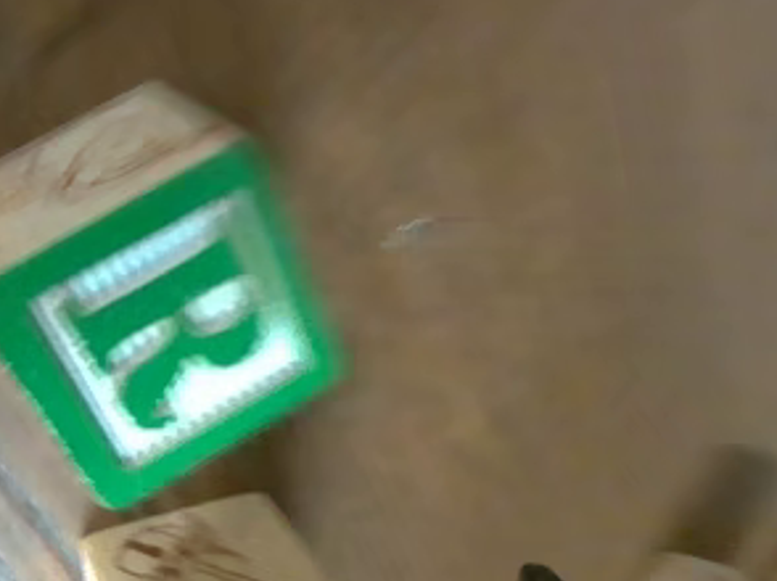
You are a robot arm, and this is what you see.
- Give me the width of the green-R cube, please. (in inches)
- 1.2 inches
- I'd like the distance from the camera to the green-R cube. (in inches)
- 3.1 inches
